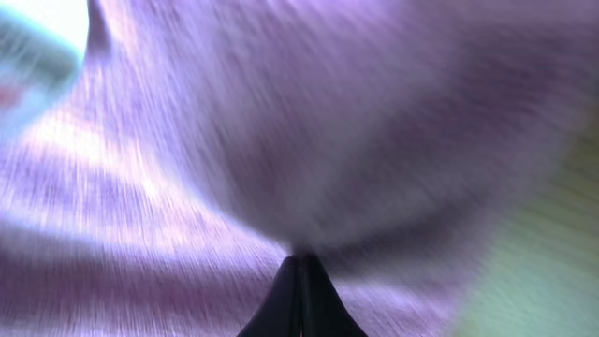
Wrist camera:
How do the spot at pixel (37, 241) and the spot at pixel (366, 19) compare, which is closer to the camera? Answer: The spot at pixel (366, 19)
depth from camera for the spot at pixel (344, 118) Answer: 3.5 inches
Tell me the distance between the camera and the spot at pixel (164, 296). Answer: 4.7 inches
Please compute the straight-line distance between the spot at pixel (37, 241) and the spot at pixel (53, 57). Answer: 2.7 inches
Of the spot at pixel (304, 57) and the spot at pixel (36, 239), which lies nearer to the camera? Answer: The spot at pixel (304, 57)
Estimate the camera's range to the spot at pixel (53, 57). Answer: 3.2 inches
